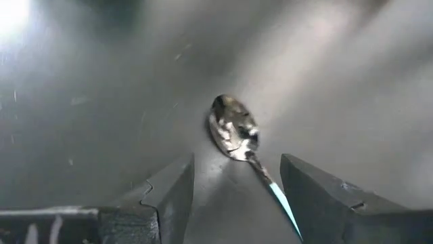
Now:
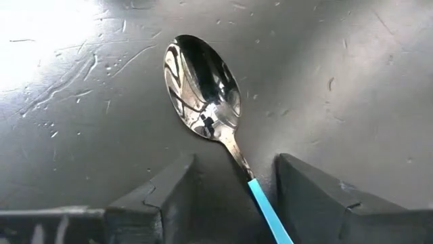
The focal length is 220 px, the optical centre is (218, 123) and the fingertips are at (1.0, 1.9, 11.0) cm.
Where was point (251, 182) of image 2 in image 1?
[272, 185]
